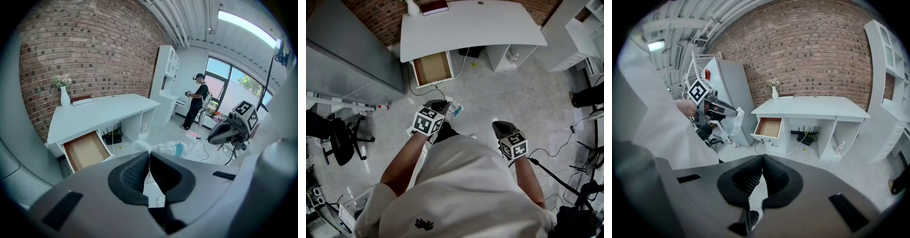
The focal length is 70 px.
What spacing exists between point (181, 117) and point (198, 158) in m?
1.925

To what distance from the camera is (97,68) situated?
2.309 ft

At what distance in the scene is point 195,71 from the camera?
2232 millimetres

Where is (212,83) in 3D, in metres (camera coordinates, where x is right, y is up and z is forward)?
(2.557, 1.409, 2.158)

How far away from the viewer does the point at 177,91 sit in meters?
2.791

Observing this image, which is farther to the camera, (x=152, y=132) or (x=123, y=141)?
(x=152, y=132)

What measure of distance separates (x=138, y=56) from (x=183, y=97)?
2329 mm

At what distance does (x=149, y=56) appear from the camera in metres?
1.358

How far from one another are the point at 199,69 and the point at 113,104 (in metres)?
3.263

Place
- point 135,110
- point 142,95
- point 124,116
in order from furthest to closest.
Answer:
1. point 142,95
2. point 135,110
3. point 124,116

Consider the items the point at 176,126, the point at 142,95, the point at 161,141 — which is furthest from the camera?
the point at 176,126

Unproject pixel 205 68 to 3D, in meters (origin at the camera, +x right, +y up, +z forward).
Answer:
(2.179, 1.940, 2.006)

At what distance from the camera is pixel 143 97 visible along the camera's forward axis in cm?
129.0

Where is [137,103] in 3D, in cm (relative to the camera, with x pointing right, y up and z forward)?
(-17.3, 19.8, 95.5)

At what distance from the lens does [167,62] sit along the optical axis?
142.9cm

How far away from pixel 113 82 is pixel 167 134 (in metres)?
1.623

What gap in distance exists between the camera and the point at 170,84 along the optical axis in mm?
2323

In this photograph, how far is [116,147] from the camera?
3.717ft

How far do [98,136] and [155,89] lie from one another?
1.680 m

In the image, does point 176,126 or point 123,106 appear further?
point 176,126

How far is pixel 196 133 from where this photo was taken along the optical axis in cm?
201.0

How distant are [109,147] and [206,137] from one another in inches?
102.55

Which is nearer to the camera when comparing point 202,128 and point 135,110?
point 135,110
